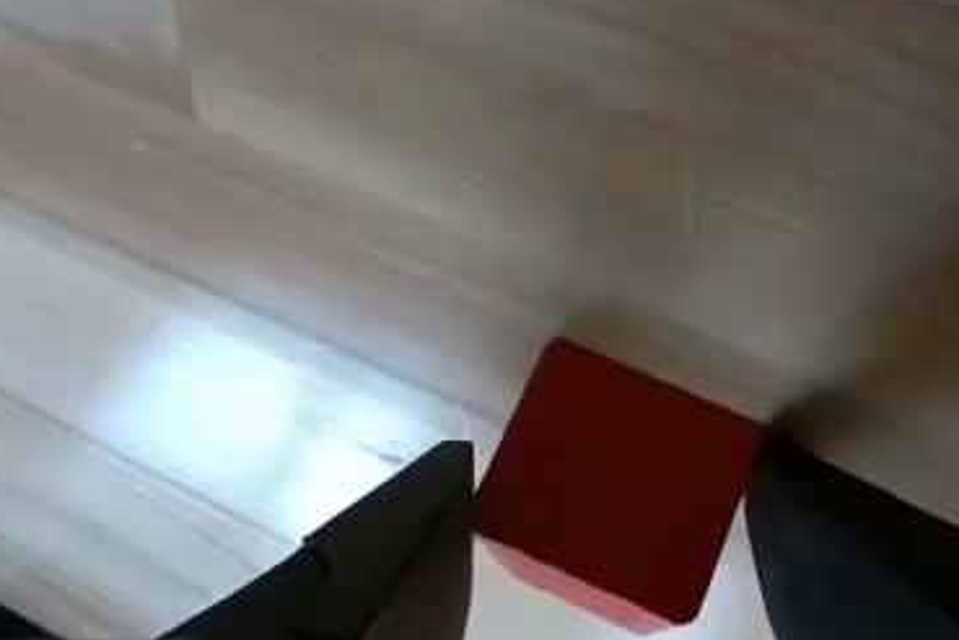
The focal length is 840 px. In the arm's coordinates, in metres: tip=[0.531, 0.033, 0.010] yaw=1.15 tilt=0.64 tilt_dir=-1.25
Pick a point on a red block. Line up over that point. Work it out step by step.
Red block: pixel (620, 478)
Going straight down, the gripper lands at: (609, 481)
Offset right in the picture ≈ 0.004 m
Offset up in the picture ≈ 0.011 m
Picture right, in the arm's axes = (cos(yaw), sin(yaw)) = (cos(1.15), sin(1.15)) = (0.408, 0.913)
Picture up, in the arm's axes = (-sin(yaw), cos(yaw)) = (-0.913, 0.408)
Move = offset right × picture right + offset up × picture up = 0.004 × (0.408, 0.913) + 0.011 × (-0.913, 0.408) = (-0.008, 0.008) m
Target = tip + move = (0.531, 0.033) + (-0.008, 0.008) = (0.523, 0.041) m
Length of the move = √((-0.008)² + 0.008²) = 0.011 m
Lined up before moving (within 0.02 m)? 0.011 < 0.02, so yes
